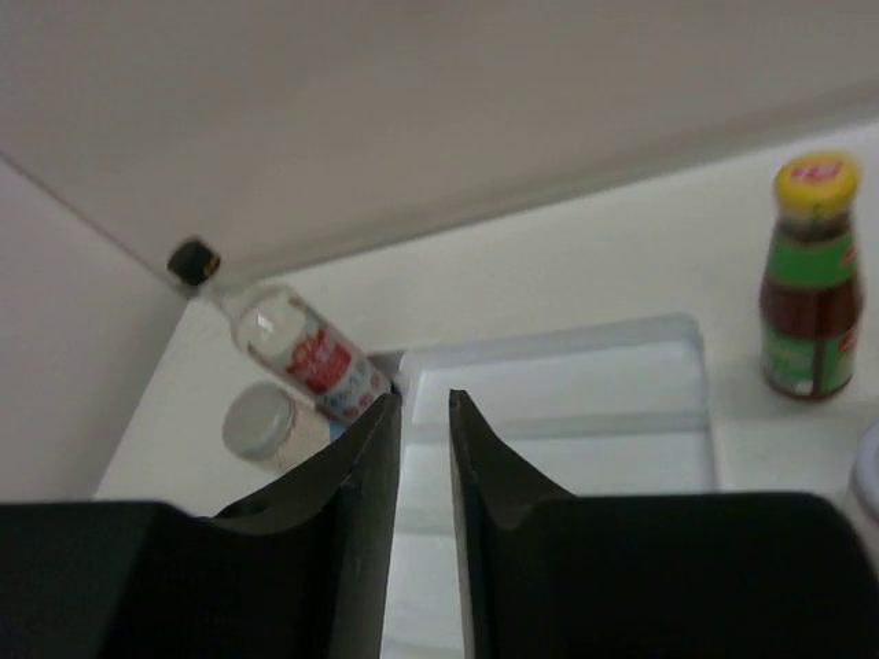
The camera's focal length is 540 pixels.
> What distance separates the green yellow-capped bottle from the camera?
Estimated at 10.6 inches.
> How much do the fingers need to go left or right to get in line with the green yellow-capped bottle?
Around 7.5 inches right.
